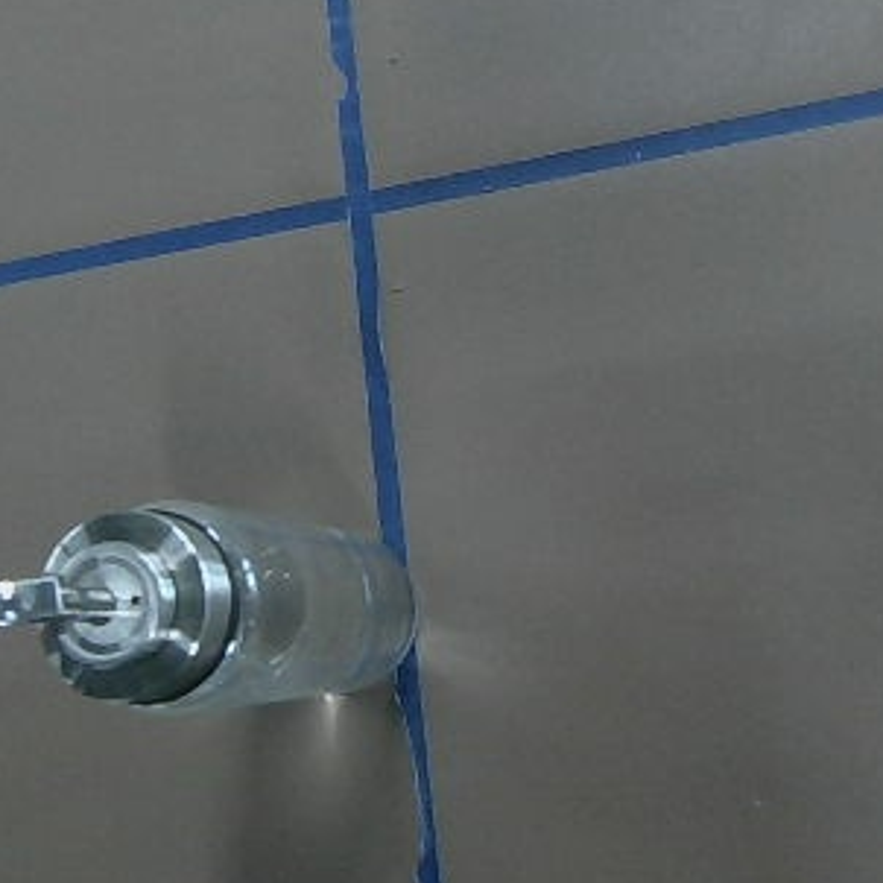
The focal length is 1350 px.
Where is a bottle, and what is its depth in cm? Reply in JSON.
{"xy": [173, 606], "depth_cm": 35.2}
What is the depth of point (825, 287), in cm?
49.8
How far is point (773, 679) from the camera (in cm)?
48.0
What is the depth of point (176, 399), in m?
0.55
